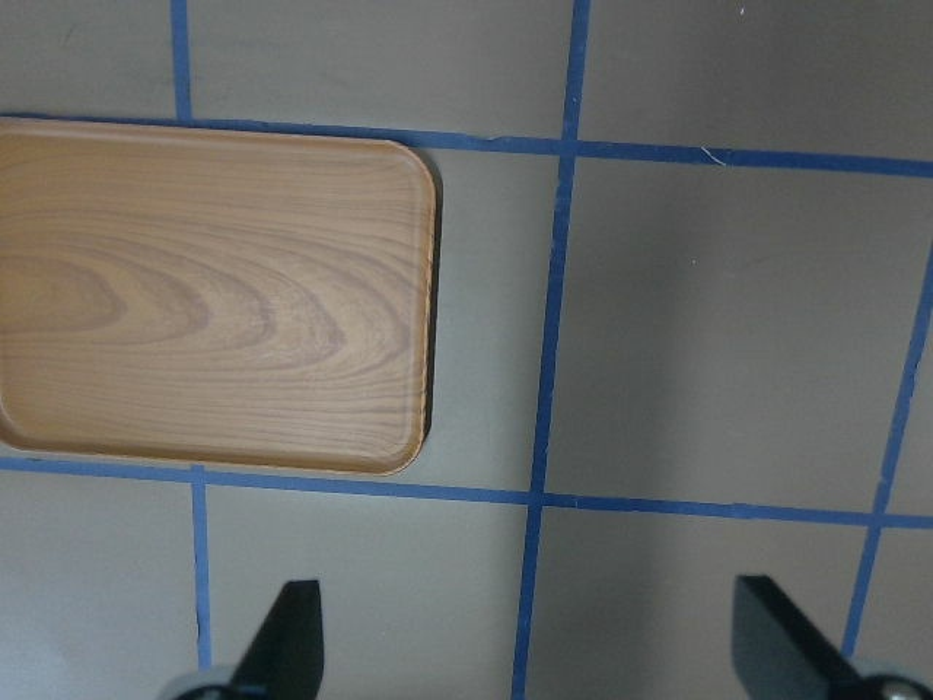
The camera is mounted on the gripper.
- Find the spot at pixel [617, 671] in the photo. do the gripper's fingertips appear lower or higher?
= Higher.
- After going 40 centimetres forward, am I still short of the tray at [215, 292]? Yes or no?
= No.
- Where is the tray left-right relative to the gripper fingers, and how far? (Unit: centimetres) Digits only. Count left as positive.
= 18.6
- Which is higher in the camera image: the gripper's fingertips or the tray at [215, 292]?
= The tray at [215, 292].
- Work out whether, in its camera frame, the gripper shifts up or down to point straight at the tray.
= up
